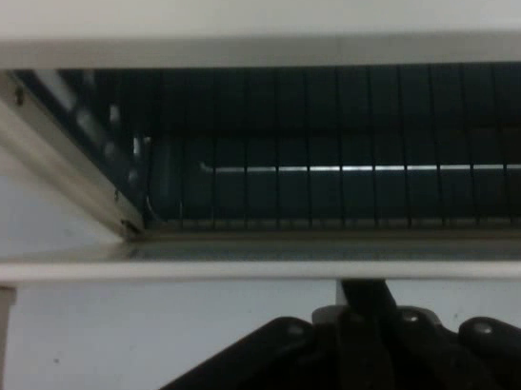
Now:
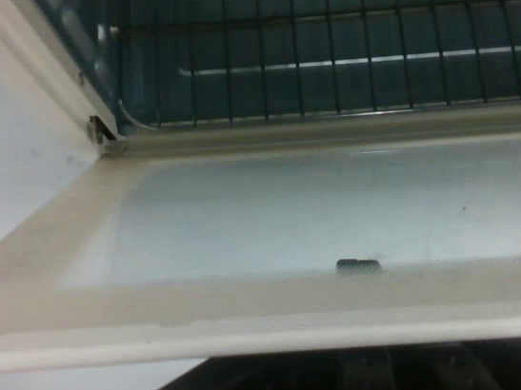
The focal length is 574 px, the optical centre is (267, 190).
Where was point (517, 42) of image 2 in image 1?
[509, 161]
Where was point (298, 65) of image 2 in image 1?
[309, 168]
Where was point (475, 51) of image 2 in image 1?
[470, 167]
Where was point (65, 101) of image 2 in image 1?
[101, 214]
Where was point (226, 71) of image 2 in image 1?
[244, 170]
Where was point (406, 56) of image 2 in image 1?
[406, 167]
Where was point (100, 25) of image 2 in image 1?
[135, 138]
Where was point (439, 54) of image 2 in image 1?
[437, 167]
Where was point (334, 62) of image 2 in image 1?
[342, 167]
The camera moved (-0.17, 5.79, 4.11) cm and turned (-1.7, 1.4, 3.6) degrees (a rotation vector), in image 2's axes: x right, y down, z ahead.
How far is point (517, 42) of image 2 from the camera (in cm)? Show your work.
Match in image 1: (509, 161)
Lens distortion: small
Without the rotation = (509, 161) rotated by (1.7, -1.4, -3.6) degrees = (490, 130)
Parallax in y = 130 - 42 = 88 px
Pixels from centre = 130 - 190 = -60 px
Depth = (focal length · move down - pixels from centre · move ahead) / parallax = (574 · 5.79 - (-60) · 4.11) / 88 = (3323.46 - (-246.6)) / 88 = 3570.06 / 88 = 40.6 cm
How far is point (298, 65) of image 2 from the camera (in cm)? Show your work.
Match in image 1: (309, 168)
Lens distortion: small
Without the rotation = (309, 168) rotated by (1.7, -1.4, -3.6) degrees = (293, 149)
Parallax in y = 149 - 65 = 84 px
Pixels from centre = 149 - 190 = -41 px
Depth = (focal length · move down - pixels from centre · move ahead) / parallax = (574 · 5.79 - (-41) · 4.11) / 84 = (3323.46 - (-168.51)) / 84 = 3491.97 / 84 = 41.6 cm
